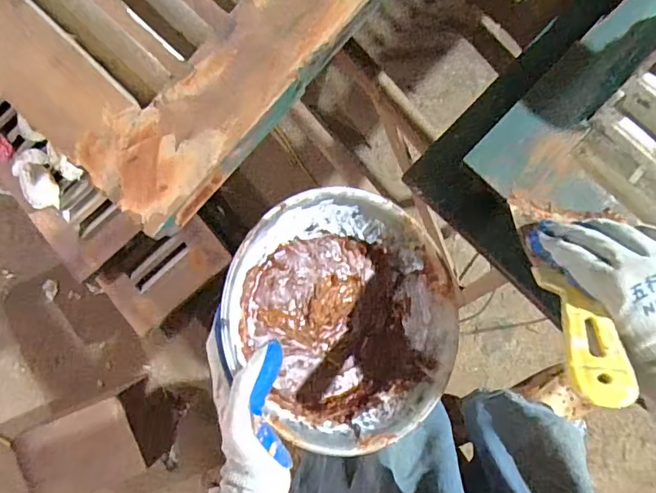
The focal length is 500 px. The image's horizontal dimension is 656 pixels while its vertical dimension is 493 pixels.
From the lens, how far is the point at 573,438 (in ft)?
2.158

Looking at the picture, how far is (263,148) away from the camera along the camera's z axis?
1204 millimetres

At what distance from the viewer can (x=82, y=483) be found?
3.941 ft

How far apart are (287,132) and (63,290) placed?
0.729 metres

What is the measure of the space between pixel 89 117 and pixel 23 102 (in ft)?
0.156

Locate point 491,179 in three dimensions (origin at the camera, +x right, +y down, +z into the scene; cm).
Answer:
(14.8, -6.0, 44.7)

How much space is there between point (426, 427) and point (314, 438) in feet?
1.176

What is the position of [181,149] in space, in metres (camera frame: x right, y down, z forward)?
(-0.099, -0.066, 0.335)

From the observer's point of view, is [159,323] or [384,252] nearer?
[384,252]

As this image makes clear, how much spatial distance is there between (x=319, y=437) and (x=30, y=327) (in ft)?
4.037

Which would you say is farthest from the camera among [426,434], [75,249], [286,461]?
[75,249]

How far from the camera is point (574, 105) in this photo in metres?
0.444

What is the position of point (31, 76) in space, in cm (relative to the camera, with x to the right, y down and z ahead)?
(-20.3, -11.6, 33.9)

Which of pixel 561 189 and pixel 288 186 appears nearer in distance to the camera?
pixel 561 189

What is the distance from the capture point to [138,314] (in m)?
1.146

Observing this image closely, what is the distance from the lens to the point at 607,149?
44.4 centimetres

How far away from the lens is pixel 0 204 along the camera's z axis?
1.328m

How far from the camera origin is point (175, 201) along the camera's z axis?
335mm

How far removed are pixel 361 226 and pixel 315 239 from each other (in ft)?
0.152

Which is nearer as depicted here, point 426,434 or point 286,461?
point 286,461

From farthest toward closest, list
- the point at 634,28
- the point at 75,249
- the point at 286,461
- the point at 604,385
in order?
the point at 75,249, the point at 634,28, the point at 286,461, the point at 604,385

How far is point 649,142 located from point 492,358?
855 millimetres

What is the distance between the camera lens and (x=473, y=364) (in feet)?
3.940
